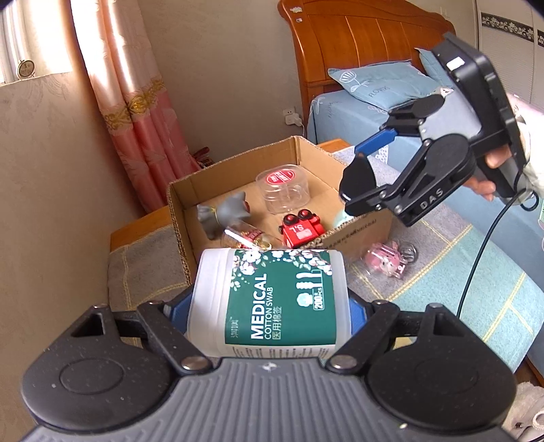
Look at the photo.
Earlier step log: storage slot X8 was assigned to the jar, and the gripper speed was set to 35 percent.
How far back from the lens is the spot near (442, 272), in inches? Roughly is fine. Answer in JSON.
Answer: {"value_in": 11}
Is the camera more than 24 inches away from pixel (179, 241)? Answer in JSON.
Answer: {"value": false}
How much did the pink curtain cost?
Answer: I can't tell the curtain's price from the photo.
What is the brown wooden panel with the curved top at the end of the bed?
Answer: A headboard
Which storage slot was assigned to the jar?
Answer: Slot X8
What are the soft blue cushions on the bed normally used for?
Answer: They are pillows, normally used for resting your head while sleeping.
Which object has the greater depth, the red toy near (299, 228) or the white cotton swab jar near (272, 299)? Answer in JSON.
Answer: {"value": "red toy"}
